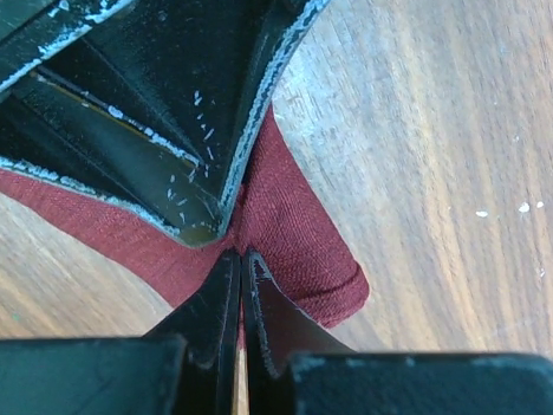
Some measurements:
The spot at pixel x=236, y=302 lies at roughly 10.5 cm from the camera.
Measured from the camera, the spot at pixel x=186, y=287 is 17.2 cm away.
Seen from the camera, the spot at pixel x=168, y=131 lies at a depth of 9.8 cm.
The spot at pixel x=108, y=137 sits 9.6 cm from the camera.
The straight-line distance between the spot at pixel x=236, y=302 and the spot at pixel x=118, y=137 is 4.4 cm.
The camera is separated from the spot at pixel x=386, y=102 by 17.8 cm.
